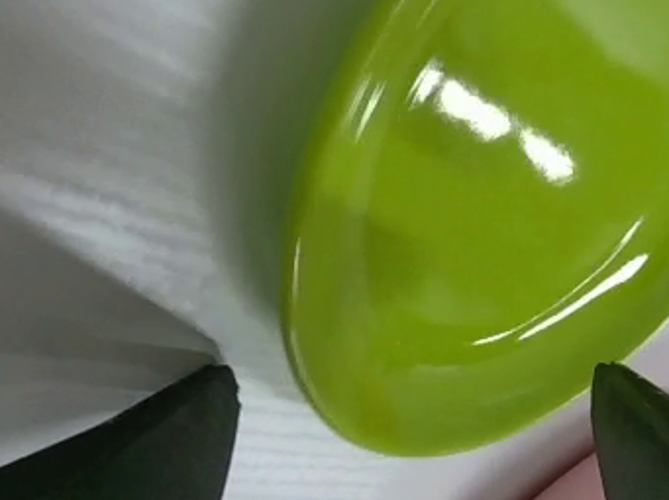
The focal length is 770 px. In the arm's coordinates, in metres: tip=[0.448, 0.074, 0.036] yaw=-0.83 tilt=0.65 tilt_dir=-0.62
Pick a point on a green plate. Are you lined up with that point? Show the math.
Green plate: at (569, 106)
Spot straight below the gripper: (368, 338)
Error right in the picture: about 0.054 m
Error up in the picture: about 0.034 m
Picture right, in the arm's axes = (cos(yaw), sin(yaw)) = (cos(-0.83), sin(-0.83)) = (0.675, -0.738)
Picture up, in the arm's axes = (-sin(yaw), cos(yaw)) = (0.738, 0.675)
Move = error right * picture right + error up * picture up = 0.054 * (0.675, -0.738) + 0.034 * (0.738, 0.675) = (0.062, -0.017) m
Goal = tip + move = (0.448, 0.074) + (0.062, -0.017) = (0.510, 0.057) m
Length of the move = sqrt(0.062^2 + (-0.017)^2) = 0.064 m
Lined up (within 0.02 m)? 0.064 >= 0.02, so no
